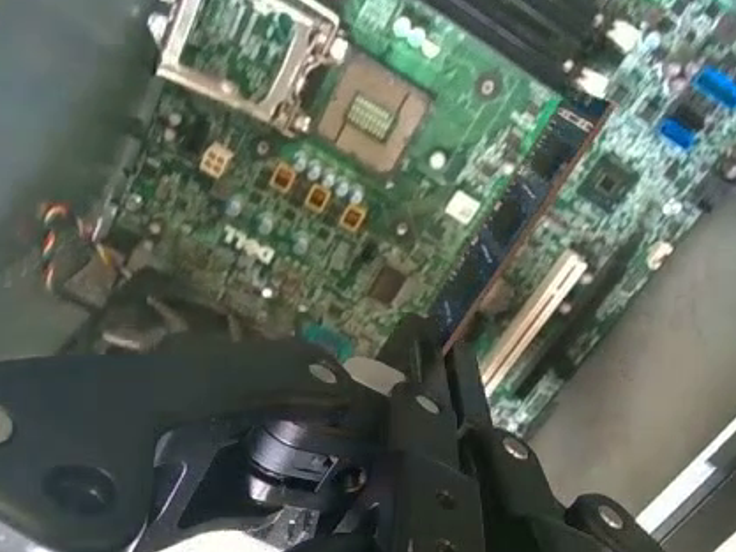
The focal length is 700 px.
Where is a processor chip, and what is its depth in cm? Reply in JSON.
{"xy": [375, 113], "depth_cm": 31.6}
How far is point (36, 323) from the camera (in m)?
0.274
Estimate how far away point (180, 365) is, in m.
0.096
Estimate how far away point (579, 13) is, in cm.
29.1
